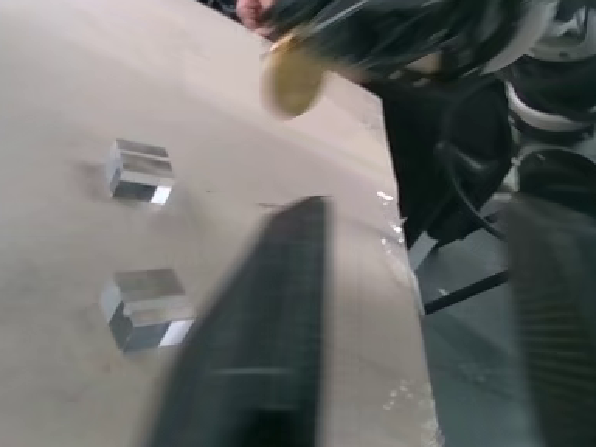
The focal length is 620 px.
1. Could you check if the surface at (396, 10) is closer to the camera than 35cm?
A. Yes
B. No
A.
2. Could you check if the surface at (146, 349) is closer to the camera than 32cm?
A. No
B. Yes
B.
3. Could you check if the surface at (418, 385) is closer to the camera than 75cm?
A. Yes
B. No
A.
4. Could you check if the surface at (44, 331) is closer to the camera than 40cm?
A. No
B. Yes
B.
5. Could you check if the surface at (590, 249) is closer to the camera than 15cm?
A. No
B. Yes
B.
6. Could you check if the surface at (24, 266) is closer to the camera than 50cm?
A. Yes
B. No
A.
